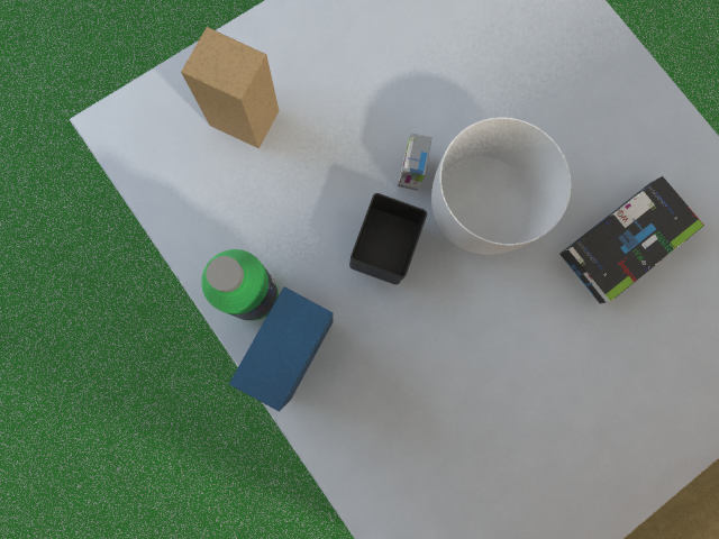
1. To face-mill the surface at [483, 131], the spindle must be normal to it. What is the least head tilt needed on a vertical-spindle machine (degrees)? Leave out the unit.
88
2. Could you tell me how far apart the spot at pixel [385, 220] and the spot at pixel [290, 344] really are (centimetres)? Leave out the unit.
22
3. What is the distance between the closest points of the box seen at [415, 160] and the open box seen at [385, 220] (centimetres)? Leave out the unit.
3
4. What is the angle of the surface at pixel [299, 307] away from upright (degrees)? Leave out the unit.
90
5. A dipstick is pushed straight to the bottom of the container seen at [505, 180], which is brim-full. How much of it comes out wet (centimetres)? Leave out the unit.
9
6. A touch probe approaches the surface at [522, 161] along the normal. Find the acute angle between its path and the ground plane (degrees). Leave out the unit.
9
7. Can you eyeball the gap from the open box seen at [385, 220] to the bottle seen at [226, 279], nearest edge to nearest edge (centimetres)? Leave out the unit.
9
